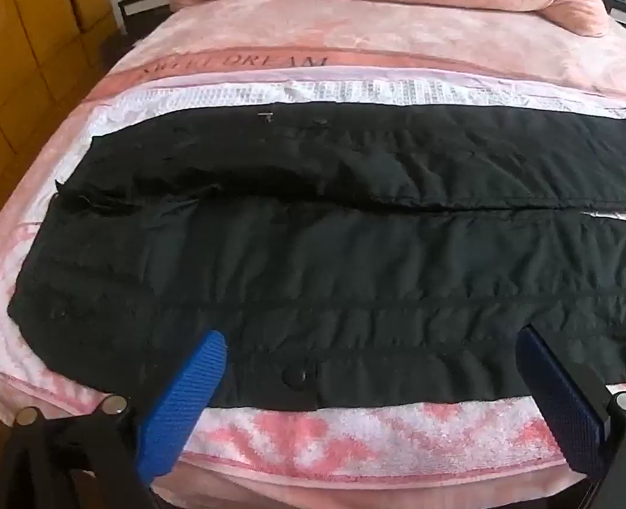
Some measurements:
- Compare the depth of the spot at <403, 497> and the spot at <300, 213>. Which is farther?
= spot at <300, 213>
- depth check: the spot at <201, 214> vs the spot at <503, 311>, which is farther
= spot at <201, 214>
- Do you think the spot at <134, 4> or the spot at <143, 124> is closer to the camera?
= spot at <143, 124>
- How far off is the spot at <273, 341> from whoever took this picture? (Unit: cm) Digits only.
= 28.3
